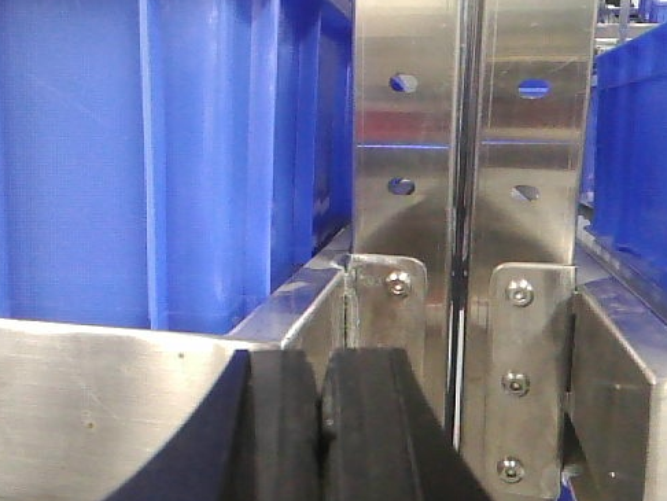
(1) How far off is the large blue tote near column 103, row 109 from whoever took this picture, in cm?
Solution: 25.0
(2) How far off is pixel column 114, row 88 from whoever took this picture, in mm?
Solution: 247
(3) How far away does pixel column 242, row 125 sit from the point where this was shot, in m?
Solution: 0.266
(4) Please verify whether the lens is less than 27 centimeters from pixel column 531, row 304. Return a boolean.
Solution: False
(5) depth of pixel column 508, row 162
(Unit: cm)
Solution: 32.3
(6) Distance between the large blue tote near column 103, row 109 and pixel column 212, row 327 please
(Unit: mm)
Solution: 94
